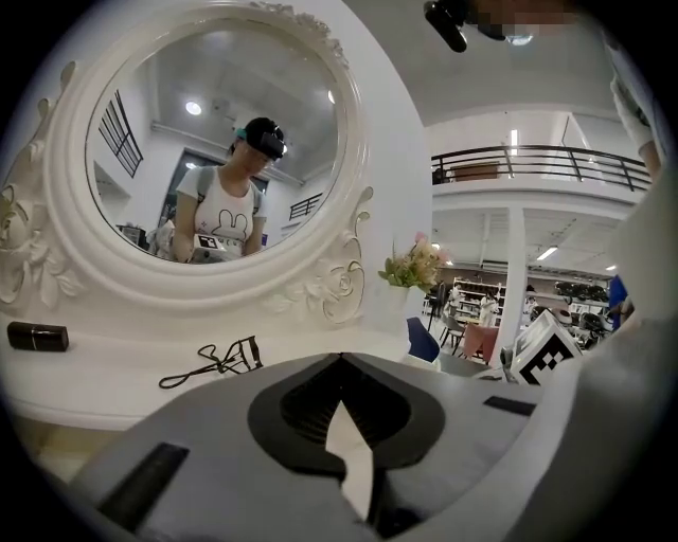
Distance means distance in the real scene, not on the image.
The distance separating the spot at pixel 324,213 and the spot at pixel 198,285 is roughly eight inches.
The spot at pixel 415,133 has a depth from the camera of twenty-seven inches.
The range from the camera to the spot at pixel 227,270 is six inches.
